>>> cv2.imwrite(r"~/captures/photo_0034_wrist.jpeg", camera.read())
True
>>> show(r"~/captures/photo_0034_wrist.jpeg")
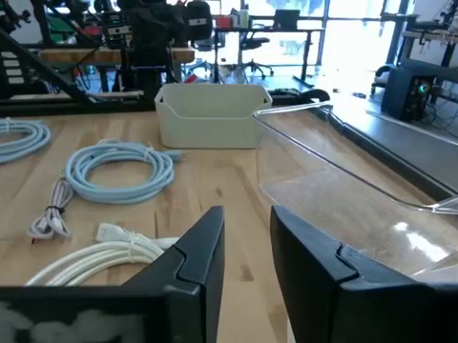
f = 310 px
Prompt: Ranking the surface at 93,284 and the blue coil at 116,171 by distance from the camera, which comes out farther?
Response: the blue coil at 116,171

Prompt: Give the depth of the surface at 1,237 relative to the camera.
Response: 32.0 centimetres

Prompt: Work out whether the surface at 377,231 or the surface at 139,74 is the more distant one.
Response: the surface at 139,74

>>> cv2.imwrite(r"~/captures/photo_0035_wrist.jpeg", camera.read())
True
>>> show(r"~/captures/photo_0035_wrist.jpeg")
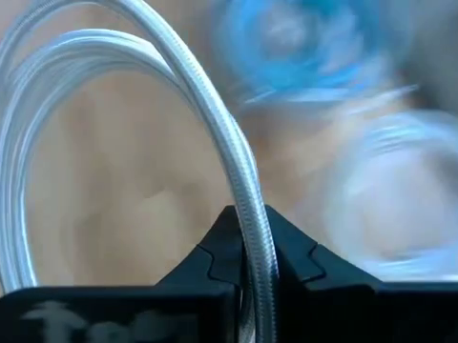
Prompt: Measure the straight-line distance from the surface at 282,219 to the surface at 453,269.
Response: 31.3 centimetres

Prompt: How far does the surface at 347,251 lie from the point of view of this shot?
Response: 29.4 centimetres

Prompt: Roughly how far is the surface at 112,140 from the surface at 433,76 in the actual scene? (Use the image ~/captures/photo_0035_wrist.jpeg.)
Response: 38.3 centimetres

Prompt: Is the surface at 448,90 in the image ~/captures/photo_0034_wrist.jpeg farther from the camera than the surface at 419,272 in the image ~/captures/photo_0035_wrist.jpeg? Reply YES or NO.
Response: YES

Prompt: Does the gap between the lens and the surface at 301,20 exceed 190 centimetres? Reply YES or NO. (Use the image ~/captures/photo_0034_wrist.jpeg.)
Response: YES

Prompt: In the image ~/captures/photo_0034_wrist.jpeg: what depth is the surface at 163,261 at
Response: 6.7 centimetres

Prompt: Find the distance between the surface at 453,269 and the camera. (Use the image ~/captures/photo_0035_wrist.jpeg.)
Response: 31.2 centimetres

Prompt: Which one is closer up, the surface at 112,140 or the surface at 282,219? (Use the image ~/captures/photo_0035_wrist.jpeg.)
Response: the surface at 282,219

